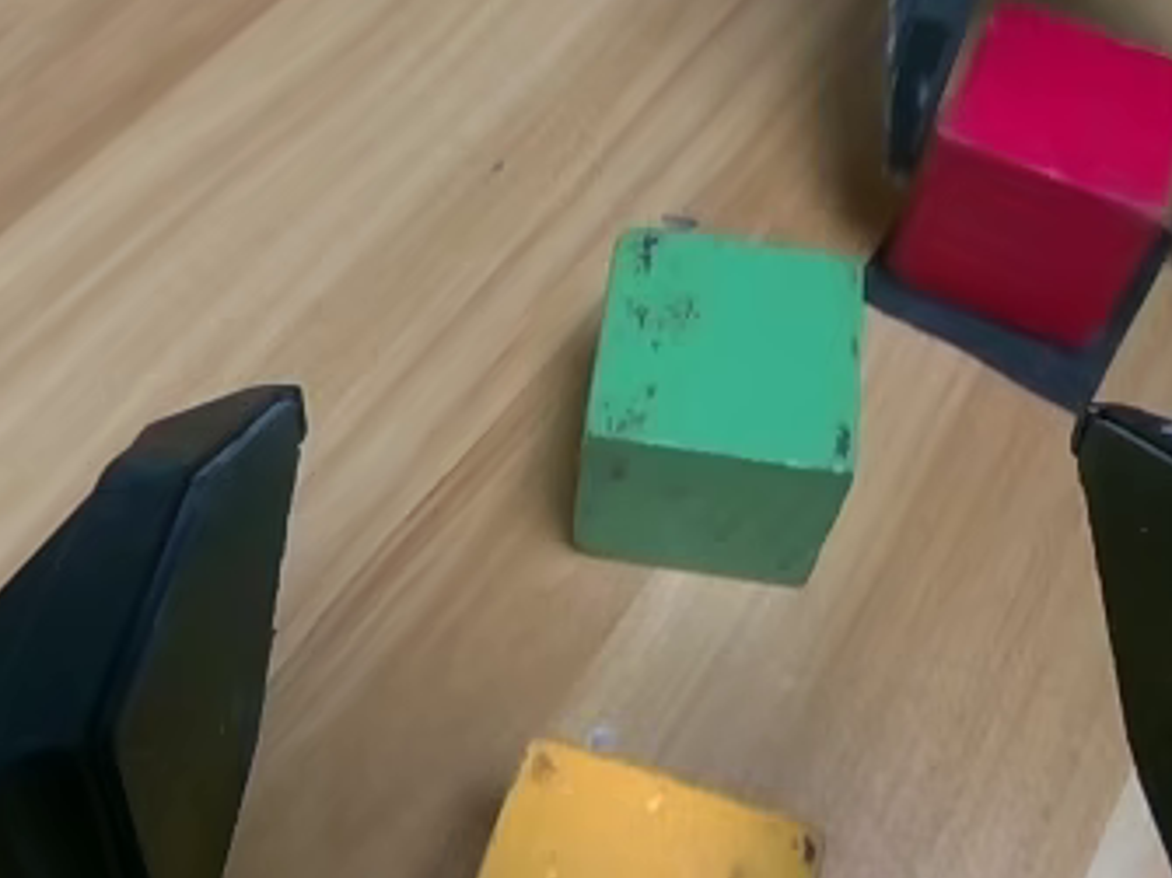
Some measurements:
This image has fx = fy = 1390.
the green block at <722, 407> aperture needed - 38 mm
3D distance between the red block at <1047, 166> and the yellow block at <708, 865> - 129 mm
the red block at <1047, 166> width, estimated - 40 mm
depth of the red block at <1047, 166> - 227 mm
